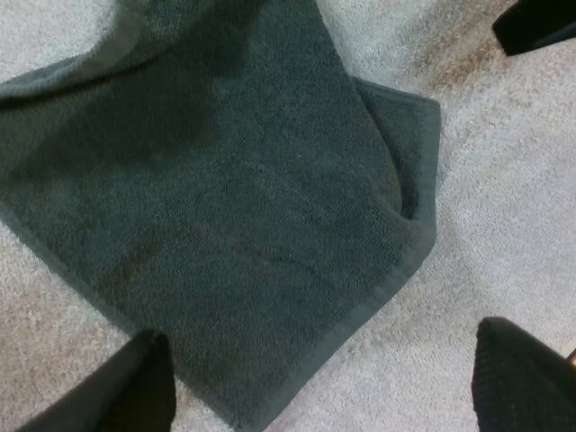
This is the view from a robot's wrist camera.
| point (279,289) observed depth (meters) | 0.336 |
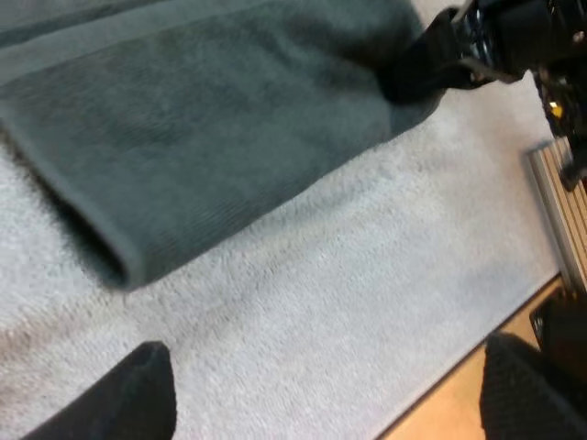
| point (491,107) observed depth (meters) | 0.533 |
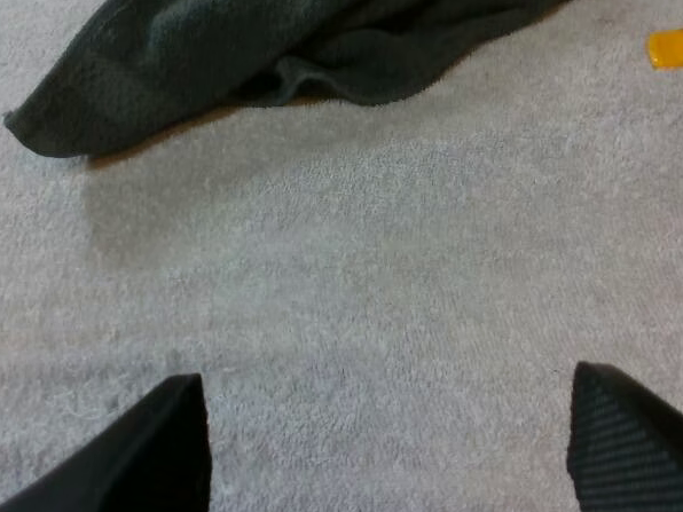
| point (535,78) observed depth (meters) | 0.392 |
